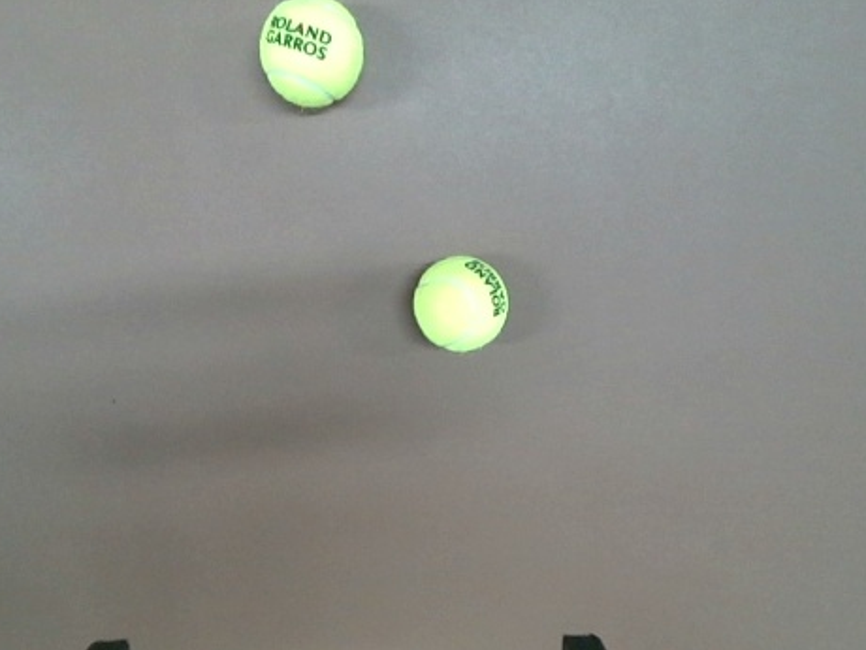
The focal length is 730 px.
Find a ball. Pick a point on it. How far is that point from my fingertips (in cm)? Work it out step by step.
Where the fingertips would meet: pixel (347, 649), depth ≈ 16.4 cm
Ball: pixel (309, 49), depth ≈ 45.1 cm
Ahead = object depth - fingertip depth = 45.1 - 16.4 = 28.7 cm
Right of the fingertips ≈ -4.3 cm
Down from the fingertips ≈ -26.7 cm
Total distance = √(ahead² + right² + down²) = √(28.7² + (-4.3)² + (-26.7)²) = 39.4 cm
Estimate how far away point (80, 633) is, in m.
0.656
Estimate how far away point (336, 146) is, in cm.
52.8
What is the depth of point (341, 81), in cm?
47.4
